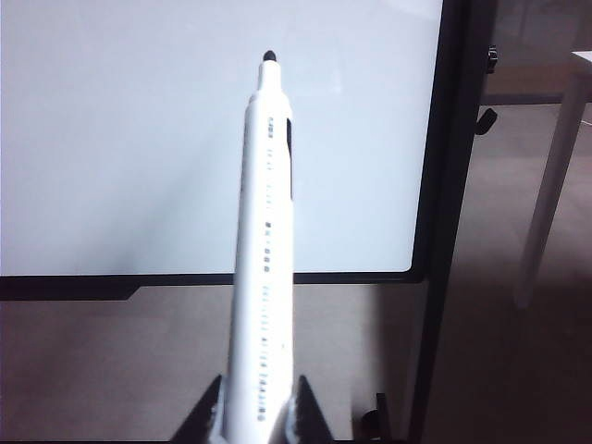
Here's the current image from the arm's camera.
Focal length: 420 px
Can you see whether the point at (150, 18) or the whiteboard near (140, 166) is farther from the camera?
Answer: The whiteboard near (140, 166)
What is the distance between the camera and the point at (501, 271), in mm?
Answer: Around 1584mm
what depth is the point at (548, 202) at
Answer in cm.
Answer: Around 123.8cm
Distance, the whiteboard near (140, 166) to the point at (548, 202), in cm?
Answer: Around 120.6cm
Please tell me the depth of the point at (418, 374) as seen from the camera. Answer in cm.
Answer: Around 53.8cm
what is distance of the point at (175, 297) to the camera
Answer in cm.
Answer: Around 157.2cm
